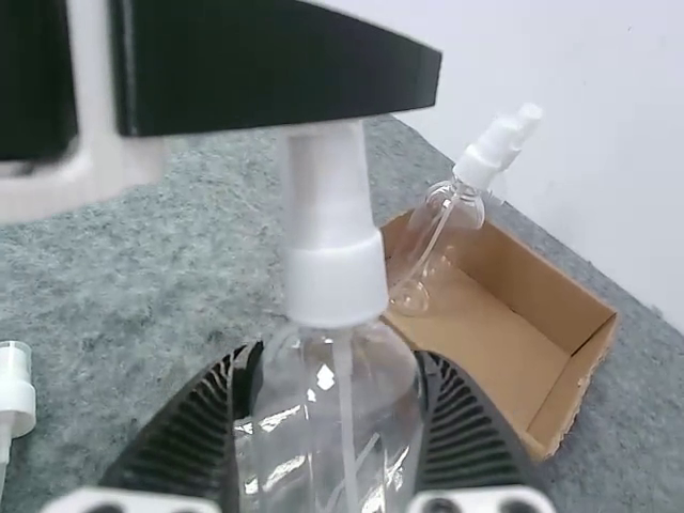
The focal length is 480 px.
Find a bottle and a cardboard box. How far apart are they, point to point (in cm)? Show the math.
Bottle: at (452, 207), depth ≈ 30.4 cm
Cardboard box: at (530, 336), depth ≈ 35.7 cm
Offset in the image plane ≈ 11.3 cm
Depth offset = 35.7 − 30.4 = 5.3 cm
Total distance = √(offset in the image plane² + depth offset²) = √(11.3² + 5.3²) = 12.5 cm
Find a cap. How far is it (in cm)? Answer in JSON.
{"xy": [336, 280], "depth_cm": 8.8}
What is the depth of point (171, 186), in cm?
37.5
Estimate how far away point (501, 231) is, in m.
0.364
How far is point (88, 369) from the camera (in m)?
0.255
